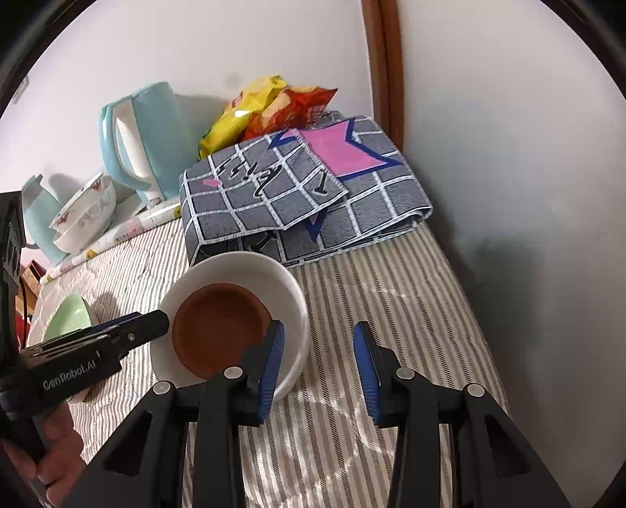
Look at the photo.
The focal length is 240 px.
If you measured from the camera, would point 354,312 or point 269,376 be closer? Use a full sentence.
The nearer to the camera, of point 354,312 and point 269,376, is point 269,376.
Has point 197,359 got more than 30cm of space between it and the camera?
No
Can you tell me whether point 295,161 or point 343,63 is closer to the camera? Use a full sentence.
Comparing point 295,161 and point 343,63, the smaller distance from the camera belongs to point 295,161.
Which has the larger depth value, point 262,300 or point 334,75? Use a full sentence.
Of point 262,300 and point 334,75, the more distant from the viewpoint is point 334,75.
